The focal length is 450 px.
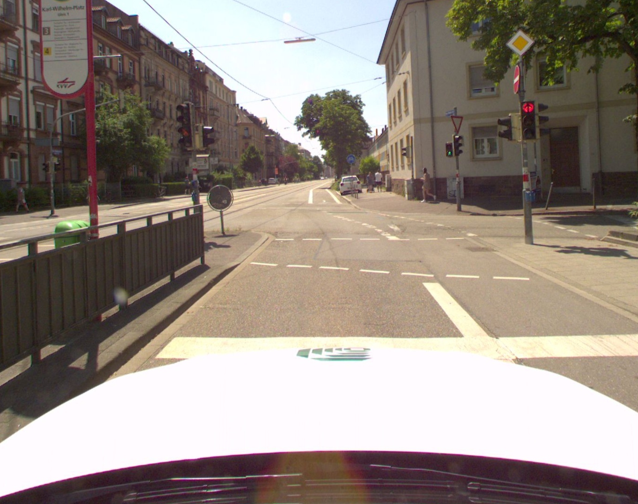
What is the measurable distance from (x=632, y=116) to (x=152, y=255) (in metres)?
16.9

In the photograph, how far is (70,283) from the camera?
413cm

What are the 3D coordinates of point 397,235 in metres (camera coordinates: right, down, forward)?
(2.00, -0.43, 11.61)

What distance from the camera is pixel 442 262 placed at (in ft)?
26.6

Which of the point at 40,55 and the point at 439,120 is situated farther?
the point at 439,120

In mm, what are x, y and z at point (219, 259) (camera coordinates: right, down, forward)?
(-1838, 102, 8568)

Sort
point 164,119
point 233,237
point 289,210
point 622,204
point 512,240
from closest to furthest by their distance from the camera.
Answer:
point 512,240, point 233,237, point 622,204, point 289,210, point 164,119

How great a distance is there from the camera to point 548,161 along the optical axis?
2057 centimetres

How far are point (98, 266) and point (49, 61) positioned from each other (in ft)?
6.92

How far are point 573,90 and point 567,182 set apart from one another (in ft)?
13.7

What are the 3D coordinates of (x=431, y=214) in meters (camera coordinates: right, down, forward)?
(4.39, -1.47, 17.67)

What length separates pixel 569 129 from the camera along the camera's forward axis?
2017 cm

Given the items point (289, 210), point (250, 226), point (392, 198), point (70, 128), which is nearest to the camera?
point (250, 226)

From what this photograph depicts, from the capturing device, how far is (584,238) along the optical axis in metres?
10.0

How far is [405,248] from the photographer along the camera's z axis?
982cm

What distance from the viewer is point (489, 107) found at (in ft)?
68.5

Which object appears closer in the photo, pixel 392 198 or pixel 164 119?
pixel 392 198

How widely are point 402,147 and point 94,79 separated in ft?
82.4

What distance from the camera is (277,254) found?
939cm

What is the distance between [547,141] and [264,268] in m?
17.9

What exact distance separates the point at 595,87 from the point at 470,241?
1371 cm

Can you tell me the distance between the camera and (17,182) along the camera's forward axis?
31494mm

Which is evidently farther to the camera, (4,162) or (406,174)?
(4,162)
